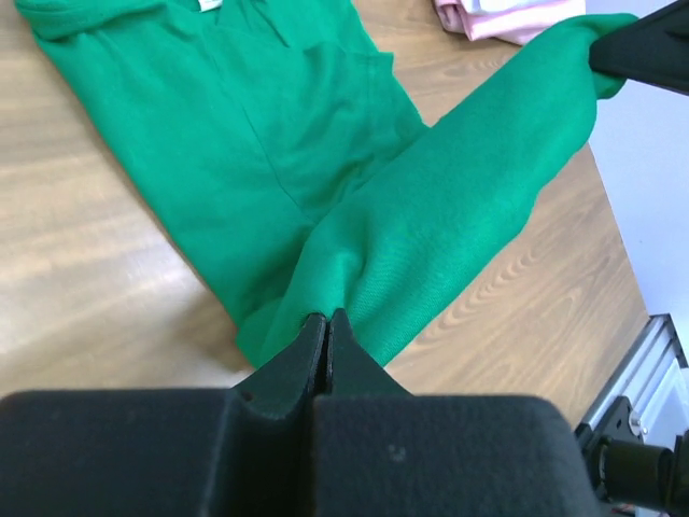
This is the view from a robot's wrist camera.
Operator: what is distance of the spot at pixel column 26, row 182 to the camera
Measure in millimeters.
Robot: 203 mm.
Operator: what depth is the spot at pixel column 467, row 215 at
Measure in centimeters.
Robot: 17.1 cm.
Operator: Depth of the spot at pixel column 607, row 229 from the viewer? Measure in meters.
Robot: 0.587 m.
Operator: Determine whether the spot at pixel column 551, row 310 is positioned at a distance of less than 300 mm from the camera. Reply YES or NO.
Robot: NO.
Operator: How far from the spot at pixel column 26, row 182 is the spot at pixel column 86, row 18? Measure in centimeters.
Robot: 9.0 cm.
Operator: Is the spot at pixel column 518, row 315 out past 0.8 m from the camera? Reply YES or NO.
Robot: NO.
